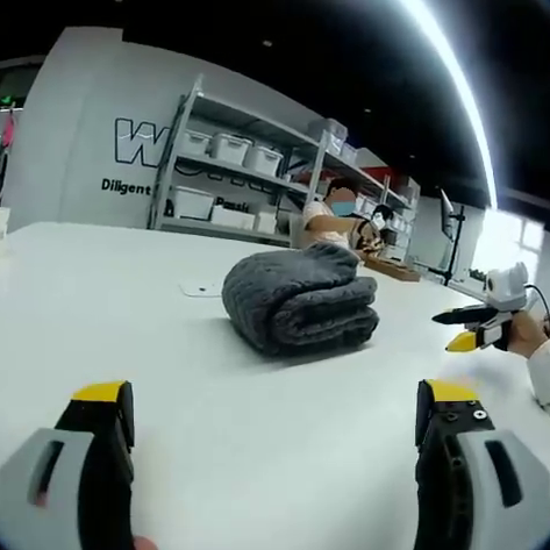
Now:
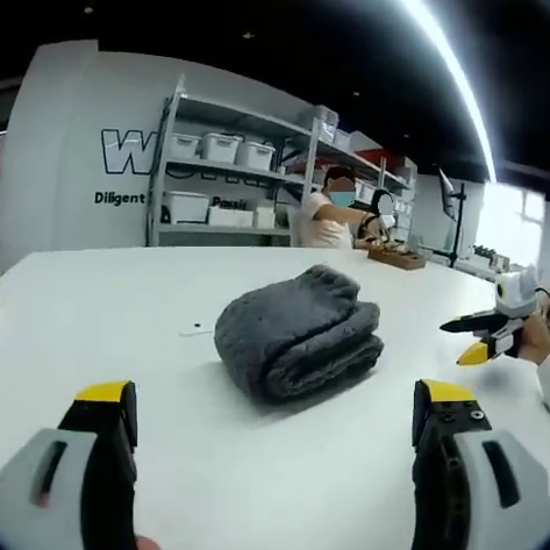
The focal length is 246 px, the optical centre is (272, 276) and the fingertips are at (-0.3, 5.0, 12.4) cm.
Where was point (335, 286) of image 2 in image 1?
[337, 256]
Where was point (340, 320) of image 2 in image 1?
[341, 283]
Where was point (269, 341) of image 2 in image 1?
[276, 286]
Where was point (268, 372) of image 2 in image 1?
[274, 314]
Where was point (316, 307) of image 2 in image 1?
[320, 269]
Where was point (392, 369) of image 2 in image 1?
[385, 346]
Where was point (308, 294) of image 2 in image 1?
[313, 261]
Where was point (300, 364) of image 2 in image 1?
[305, 312]
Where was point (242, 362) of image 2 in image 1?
[249, 305]
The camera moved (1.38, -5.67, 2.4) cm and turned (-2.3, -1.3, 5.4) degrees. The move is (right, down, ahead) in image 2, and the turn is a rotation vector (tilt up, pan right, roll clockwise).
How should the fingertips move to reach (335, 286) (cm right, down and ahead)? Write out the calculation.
In image 1: (337, 256)
Lens distortion: small
Without the rotation = (337, 256) rotated by (2.3, 1.3, -5.4) degrees = (341, 240)
Parallax in y = 240 - 286 = -46 px
Pixels from centre = 240 - 276 = -36 px
Depth = (focal length * move down - pixels from centre * move ahead) / parallax = (246 * (-5.67) - (-36) * 2.4) / (-46) = (-1394.82 - (-86.4)) / (-46) = -1308.42 / (-46) = 28.4 cm
Right of the camera: about 7.4 cm
Down from the camera: about 1.2 cm
From the fingertips = (right, down, depth) - fingertips = (7.4, 1.2, 28.4) - (-0.3, 5.0, 12.4) = (7.7, -3.8, 16.0) cm
Between the fingers? no
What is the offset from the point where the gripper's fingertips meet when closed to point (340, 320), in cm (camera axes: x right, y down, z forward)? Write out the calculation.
In image 1: (341, 283)
Lens distortion: small
Without the rotation = (341, 283) rotated by (2.3, 1.3, -5.4) degrees = (347, 266)
Parallax in y = 266 - 320 = -54 px
Pixels from centre = 266 - 276 = -10 px
Depth = (focal length * move down - pixels from centre * move ahead) / parallax = (246 * (-5.67) - (-10) * 2.4) / (-54) = (-1394.82 - (-24)) / (-54) = -1370.82 / (-54) = 25.4 cm
Right of the camera: about 7.2 cm
Down from the camera: about 4.7 cm
From the fingertips = (right, down, depth) - fingertips = (7.2, 4.7, 25.4) - (-0.3, 5.0, 12.4) = (7.5, -0.3, 13.0) cm
Between the fingers? no
